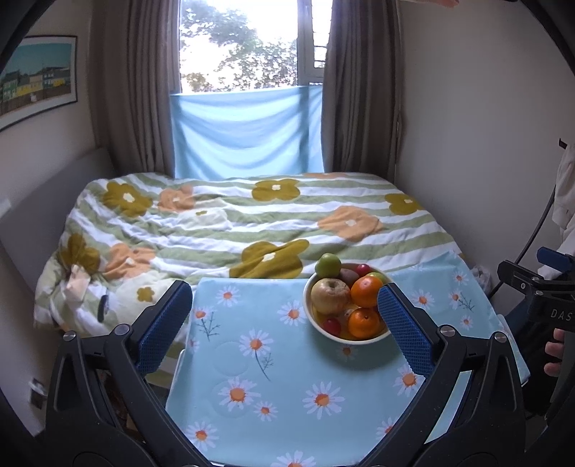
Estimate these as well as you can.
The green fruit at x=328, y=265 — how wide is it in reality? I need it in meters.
0.053 meters
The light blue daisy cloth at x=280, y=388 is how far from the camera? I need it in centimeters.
27.4 centimeters
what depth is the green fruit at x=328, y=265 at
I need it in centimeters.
40.9 centimeters
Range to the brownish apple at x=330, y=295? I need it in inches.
14.0 inches
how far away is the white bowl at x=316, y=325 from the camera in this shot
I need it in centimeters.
34.2 centimeters
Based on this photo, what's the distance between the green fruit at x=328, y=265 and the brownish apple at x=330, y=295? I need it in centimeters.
6.8 centimeters
